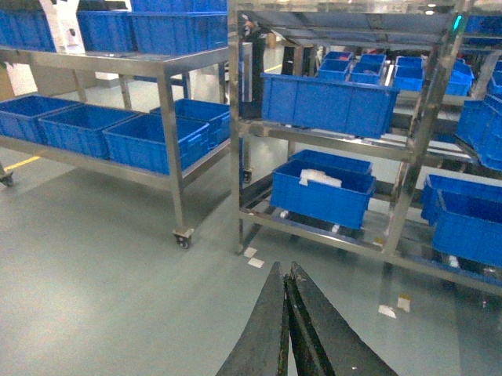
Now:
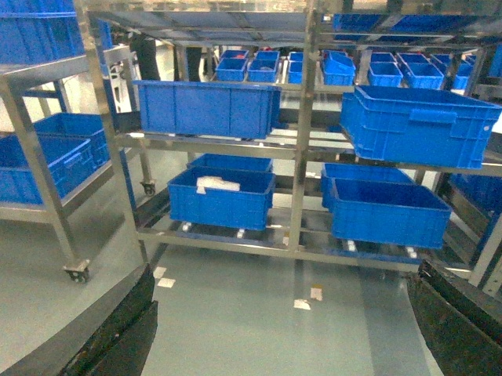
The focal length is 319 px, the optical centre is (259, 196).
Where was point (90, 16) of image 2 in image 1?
[238, 15]
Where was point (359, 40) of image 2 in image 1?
[496, 44]
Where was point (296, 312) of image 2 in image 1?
[380, 317]
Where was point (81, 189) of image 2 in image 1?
[197, 167]
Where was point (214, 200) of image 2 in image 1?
[315, 192]
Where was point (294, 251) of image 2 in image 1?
[389, 254]
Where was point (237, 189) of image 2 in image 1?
[338, 186]
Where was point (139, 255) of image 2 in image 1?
[236, 233]
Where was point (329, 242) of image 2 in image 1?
[423, 254]
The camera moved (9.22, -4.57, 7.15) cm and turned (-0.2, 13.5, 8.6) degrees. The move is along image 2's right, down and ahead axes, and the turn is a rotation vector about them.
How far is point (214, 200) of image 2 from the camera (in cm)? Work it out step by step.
Same point in image 1: (315, 192)
Lens distortion: small
Without the rotation = (315, 192) rotated by (0.2, -13.5, -8.6) degrees = (238, 188)
Disparity in x = 238 - 214 = 24 px
Pixels from centre = 238 - 259 = -21 px
Depth = (focal length * move right - pixels from centre * move ahead) / disparity = (319 * 9.22 - (-21) * 7.15) / 24 = (2941.18 - (-150.15)) / 24 = 3091.33 / 24 = 128.8 cm
